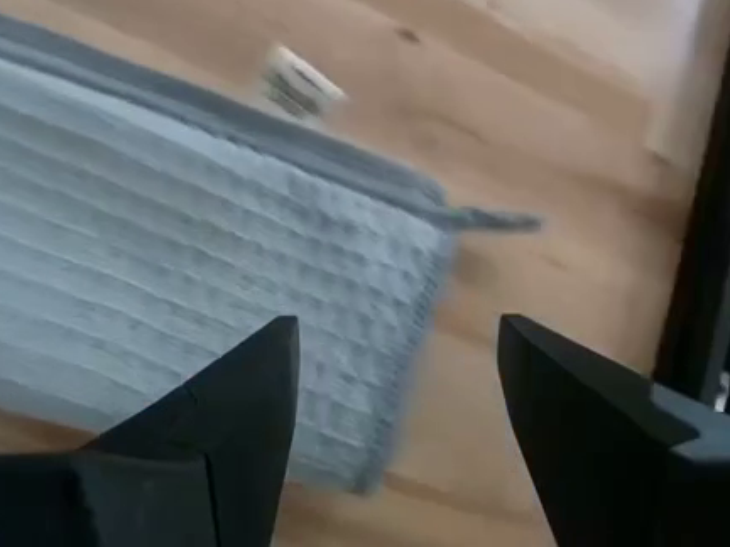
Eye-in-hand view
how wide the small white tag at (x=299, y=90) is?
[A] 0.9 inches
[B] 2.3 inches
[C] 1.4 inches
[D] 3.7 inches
A
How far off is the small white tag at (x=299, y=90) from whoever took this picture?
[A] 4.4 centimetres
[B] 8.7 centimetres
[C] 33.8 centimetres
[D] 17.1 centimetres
D
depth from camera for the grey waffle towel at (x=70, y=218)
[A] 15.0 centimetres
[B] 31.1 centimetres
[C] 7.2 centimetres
A
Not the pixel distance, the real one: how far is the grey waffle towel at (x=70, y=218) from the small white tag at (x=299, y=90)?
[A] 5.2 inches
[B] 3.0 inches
B
